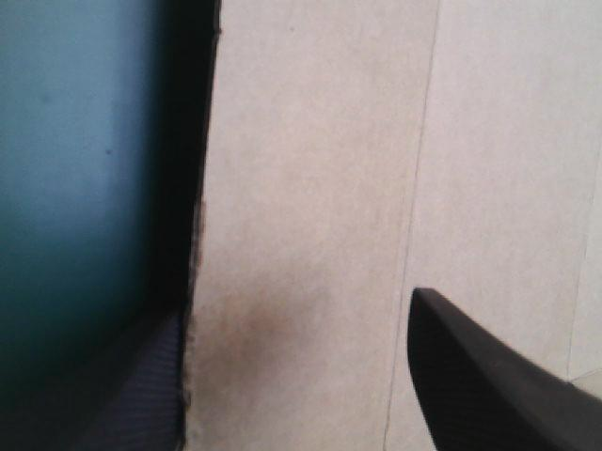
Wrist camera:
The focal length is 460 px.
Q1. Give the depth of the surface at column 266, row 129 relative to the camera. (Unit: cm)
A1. 11.7

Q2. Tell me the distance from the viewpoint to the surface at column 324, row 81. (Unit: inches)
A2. 5.1

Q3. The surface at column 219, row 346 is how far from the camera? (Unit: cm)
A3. 11.7

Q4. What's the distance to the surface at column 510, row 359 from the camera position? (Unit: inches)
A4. 3.3

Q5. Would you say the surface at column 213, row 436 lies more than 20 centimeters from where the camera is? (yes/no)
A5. No

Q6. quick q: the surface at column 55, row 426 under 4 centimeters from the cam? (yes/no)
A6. No

